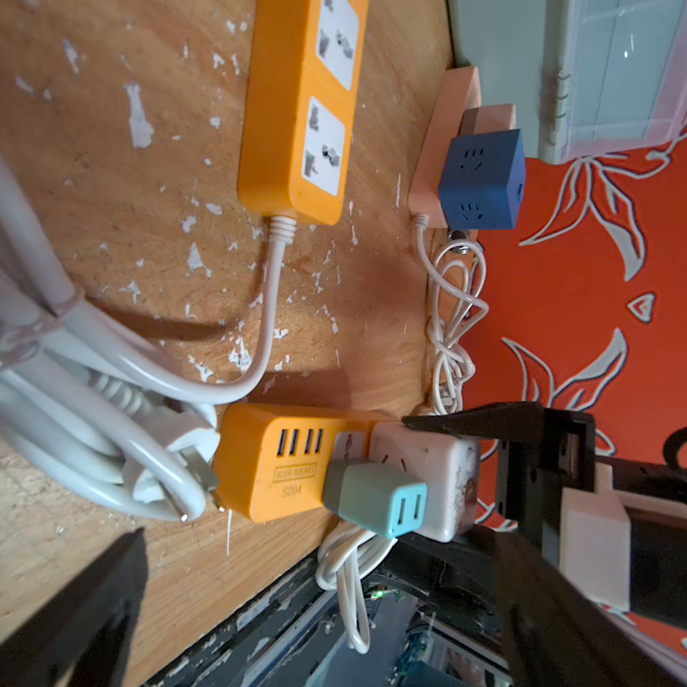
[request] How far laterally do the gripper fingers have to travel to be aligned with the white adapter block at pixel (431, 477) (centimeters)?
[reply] 6.6 to the right
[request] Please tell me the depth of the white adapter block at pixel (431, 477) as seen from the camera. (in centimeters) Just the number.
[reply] 21.9
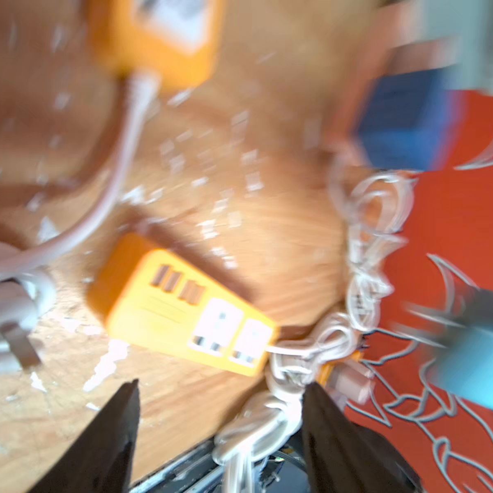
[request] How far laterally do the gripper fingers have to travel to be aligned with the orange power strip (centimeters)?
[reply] 1.9 to the left
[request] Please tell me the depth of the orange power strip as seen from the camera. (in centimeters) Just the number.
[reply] 16.9
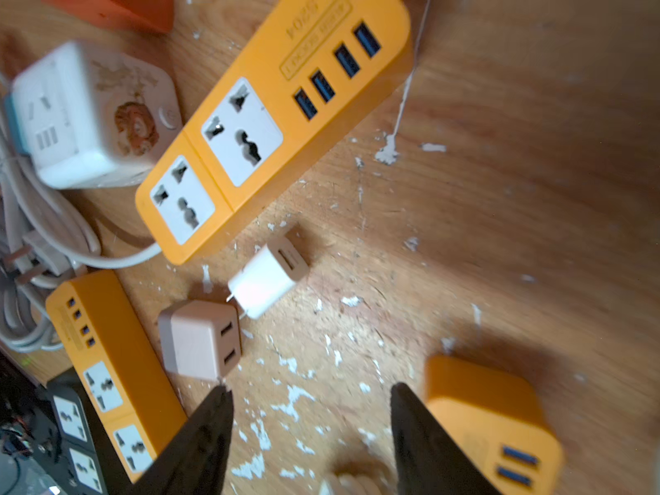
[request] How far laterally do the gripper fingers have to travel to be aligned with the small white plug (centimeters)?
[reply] 2.3 to the left
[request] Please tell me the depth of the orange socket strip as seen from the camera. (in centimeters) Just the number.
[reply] 12.5
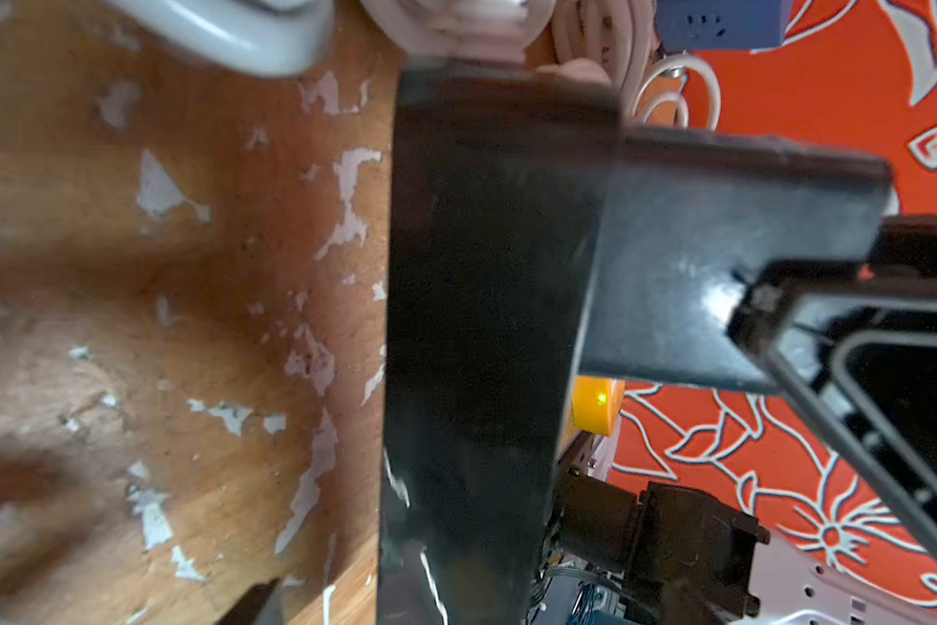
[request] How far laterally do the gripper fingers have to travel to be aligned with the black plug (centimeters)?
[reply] 4.8 to the right
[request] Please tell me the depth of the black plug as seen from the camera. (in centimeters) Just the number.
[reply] 9.2
